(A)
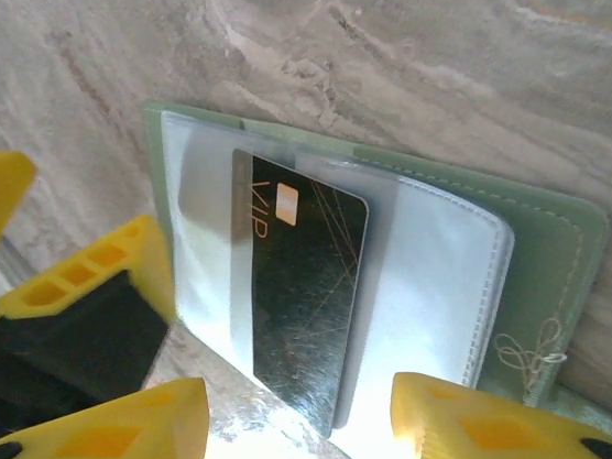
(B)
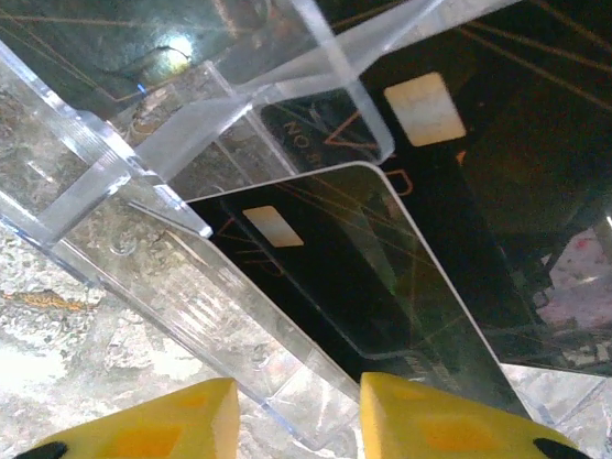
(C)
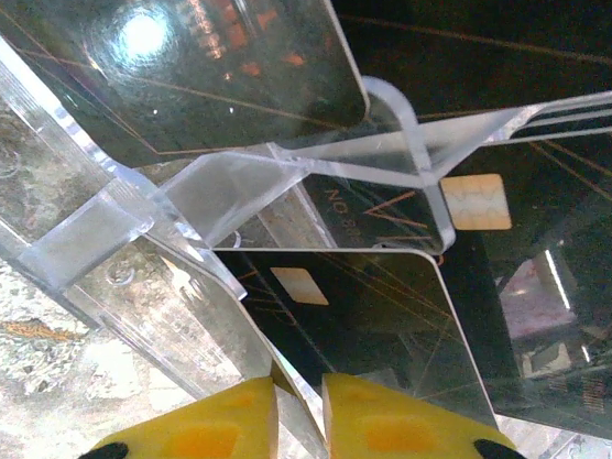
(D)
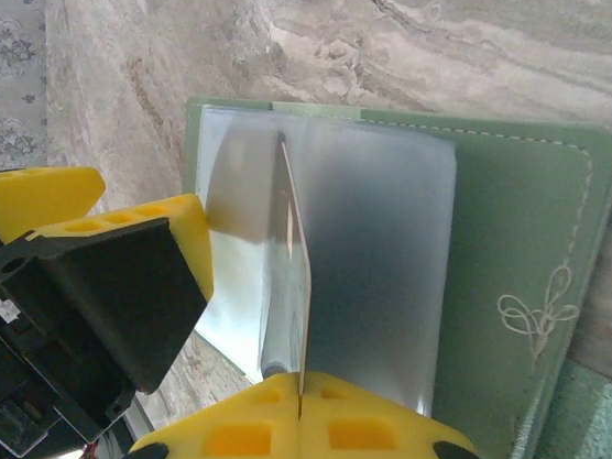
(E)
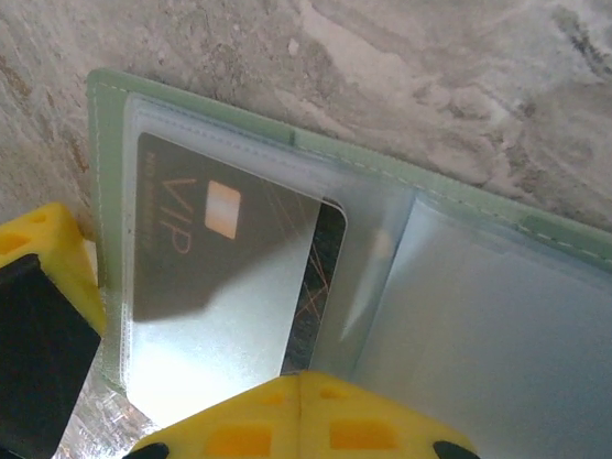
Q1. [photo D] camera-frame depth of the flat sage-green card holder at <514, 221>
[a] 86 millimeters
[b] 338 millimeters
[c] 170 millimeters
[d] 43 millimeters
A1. [a]

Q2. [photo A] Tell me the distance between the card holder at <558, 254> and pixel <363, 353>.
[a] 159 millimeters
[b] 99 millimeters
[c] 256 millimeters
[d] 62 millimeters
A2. [d]

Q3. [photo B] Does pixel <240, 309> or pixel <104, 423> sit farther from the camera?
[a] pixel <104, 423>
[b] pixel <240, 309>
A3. [b]

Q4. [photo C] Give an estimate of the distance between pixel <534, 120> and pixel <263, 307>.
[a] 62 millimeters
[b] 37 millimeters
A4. [a]

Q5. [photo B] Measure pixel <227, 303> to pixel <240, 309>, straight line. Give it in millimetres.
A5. 5 millimeters

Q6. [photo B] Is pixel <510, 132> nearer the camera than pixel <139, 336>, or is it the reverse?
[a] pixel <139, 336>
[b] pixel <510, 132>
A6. [b]

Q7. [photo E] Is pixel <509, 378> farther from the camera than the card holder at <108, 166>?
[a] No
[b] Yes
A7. [a]

